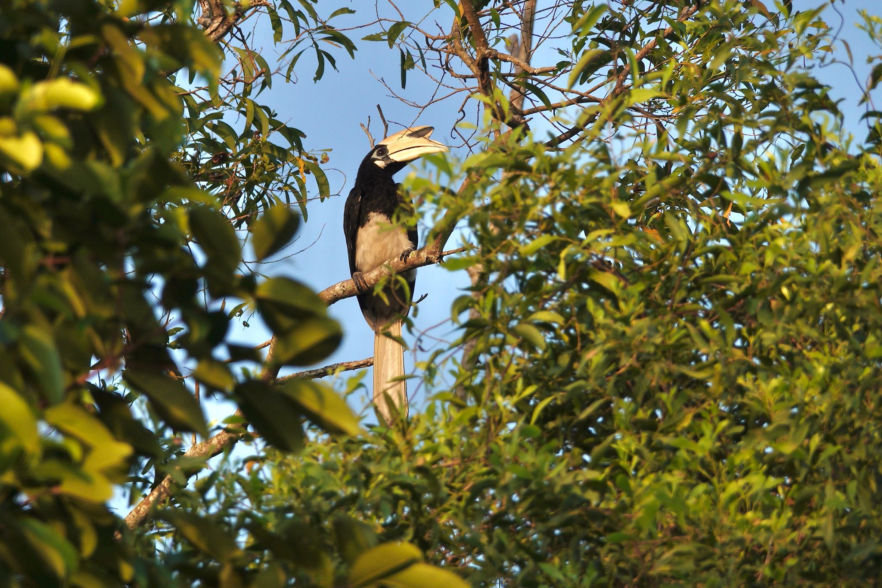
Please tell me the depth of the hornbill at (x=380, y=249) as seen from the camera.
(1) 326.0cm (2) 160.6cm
1
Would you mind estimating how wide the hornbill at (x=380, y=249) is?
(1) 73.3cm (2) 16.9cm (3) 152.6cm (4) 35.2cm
2
